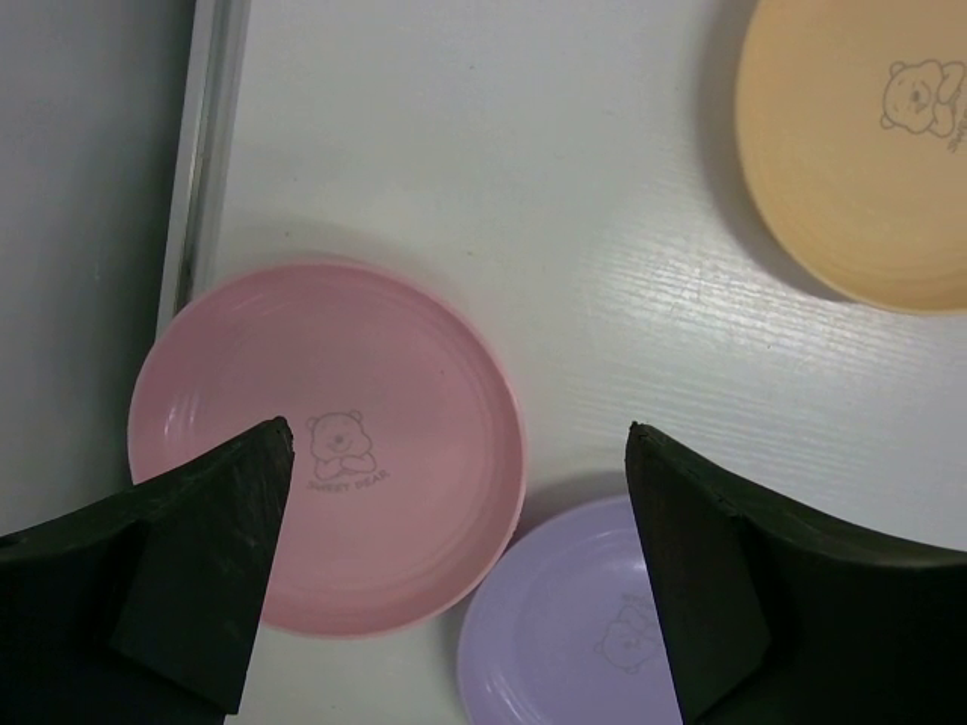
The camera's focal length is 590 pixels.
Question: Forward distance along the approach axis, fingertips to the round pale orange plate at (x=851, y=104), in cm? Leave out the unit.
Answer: 19.2

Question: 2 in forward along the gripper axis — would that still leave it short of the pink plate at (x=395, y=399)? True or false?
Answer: true

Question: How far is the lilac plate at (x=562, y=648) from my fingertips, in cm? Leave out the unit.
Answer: 23.7

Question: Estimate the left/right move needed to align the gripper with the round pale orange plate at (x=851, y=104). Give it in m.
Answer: right by 0.182

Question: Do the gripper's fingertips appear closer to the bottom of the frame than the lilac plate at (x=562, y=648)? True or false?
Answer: false

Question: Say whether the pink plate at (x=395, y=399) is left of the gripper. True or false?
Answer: true

